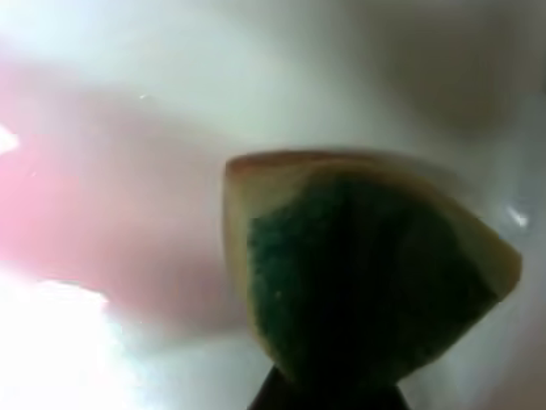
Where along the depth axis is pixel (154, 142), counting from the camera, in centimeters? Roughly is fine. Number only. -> 8
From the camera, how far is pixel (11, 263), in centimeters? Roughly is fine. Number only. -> 8
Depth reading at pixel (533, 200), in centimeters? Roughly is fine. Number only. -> 9
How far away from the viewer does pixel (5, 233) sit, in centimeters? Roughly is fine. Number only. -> 8
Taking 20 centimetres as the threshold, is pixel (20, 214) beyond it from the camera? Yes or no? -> no
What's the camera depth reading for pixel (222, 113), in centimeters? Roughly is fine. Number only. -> 8
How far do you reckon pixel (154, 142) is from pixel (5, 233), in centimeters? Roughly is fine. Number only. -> 3
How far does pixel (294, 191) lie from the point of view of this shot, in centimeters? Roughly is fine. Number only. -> 8
